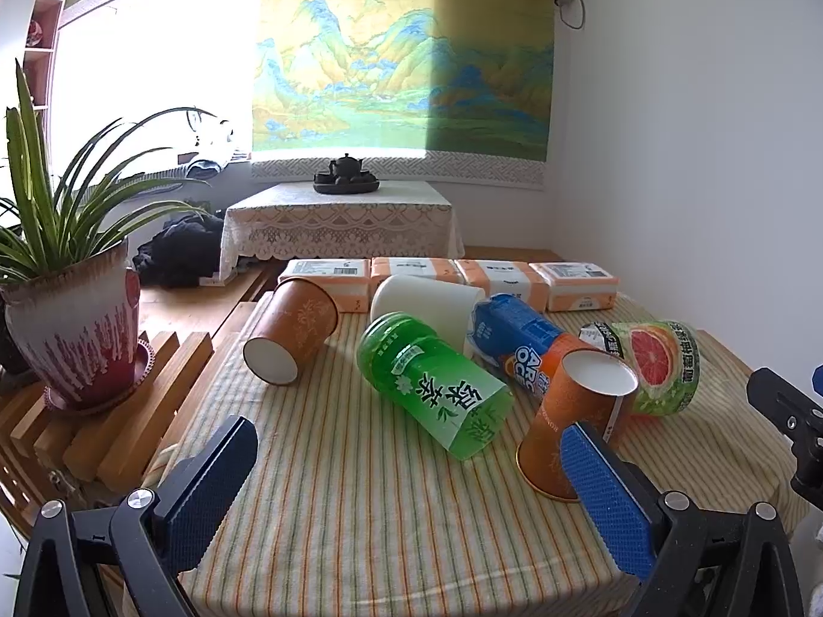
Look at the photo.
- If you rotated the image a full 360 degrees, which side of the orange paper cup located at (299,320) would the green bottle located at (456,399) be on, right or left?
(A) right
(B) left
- A
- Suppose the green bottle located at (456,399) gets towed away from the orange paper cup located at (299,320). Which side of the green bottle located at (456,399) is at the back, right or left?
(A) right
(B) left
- B
